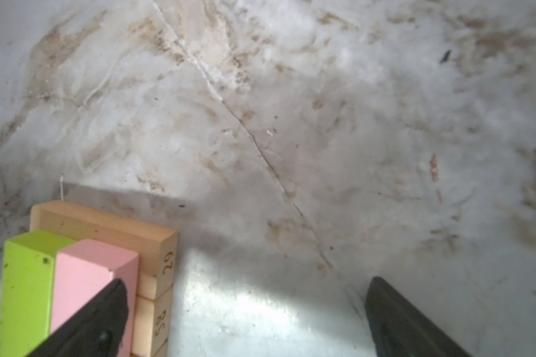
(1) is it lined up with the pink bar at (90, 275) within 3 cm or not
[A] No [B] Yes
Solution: [A]
